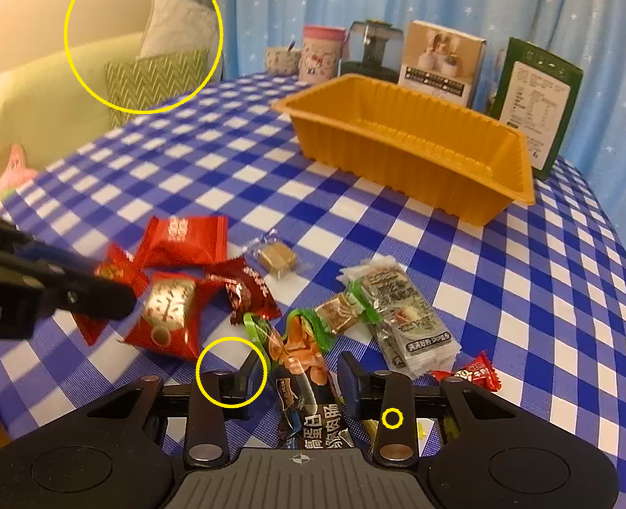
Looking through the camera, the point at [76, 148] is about 102.0cm away.
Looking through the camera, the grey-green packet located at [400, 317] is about 18.3cm away.
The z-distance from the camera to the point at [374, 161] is 31.0cm.
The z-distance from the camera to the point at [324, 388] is 14.5cm.
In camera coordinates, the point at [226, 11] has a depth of 107.4cm.
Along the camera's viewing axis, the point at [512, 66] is 34.5cm out.
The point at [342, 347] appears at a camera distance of 18.9cm.
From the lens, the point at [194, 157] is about 35.1cm away.
